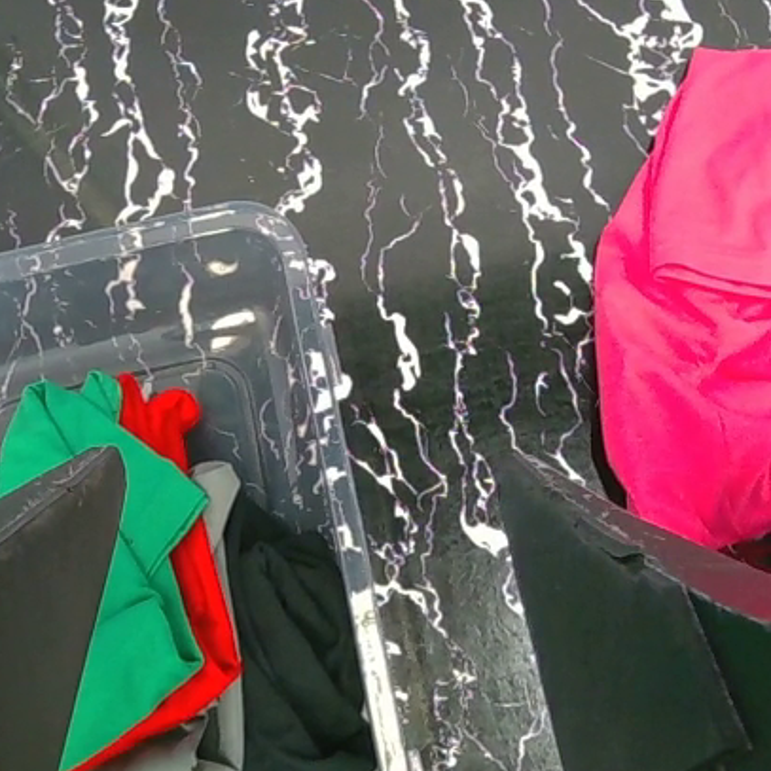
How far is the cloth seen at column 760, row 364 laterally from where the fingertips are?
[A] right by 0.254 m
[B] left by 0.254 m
[A]
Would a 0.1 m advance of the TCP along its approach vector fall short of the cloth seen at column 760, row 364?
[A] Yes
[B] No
[A]
